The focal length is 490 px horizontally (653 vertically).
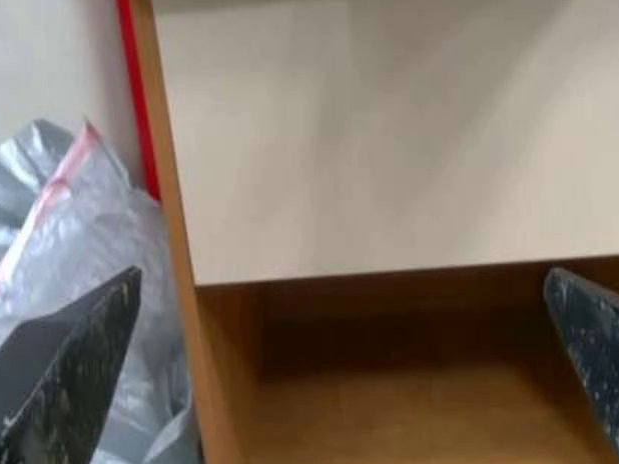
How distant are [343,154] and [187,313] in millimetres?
135

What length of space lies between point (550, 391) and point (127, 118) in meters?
0.744

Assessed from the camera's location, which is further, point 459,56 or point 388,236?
point 388,236

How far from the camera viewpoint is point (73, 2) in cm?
80.6

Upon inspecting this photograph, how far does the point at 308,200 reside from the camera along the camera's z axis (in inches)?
11.91

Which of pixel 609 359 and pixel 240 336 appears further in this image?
pixel 240 336

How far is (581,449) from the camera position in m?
0.471

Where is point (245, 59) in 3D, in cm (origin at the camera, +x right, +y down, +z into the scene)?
(-3.6, -7.2, 27.5)

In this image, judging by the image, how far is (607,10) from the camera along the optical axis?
0.262 meters

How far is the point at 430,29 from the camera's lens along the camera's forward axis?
268 mm

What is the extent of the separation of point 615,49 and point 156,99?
0.253m

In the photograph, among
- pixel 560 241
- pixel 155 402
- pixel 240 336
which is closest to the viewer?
pixel 560 241

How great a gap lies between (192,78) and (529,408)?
1.422 feet

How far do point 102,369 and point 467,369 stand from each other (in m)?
0.528

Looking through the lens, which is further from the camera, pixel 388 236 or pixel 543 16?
pixel 388 236

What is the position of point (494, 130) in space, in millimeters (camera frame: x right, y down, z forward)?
(106, -43, 285)

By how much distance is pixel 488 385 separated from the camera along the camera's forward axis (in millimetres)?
545

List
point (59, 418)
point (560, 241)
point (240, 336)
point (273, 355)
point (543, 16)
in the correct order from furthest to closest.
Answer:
point (273, 355) → point (240, 336) → point (560, 241) → point (543, 16) → point (59, 418)

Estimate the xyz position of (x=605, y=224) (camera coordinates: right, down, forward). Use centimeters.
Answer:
(18.2, -0.3, 30.4)

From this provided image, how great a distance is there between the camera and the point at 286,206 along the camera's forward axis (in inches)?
11.99

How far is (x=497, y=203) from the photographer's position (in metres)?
0.300

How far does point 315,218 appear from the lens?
30.7 centimetres

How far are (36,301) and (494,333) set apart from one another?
20.15 inches
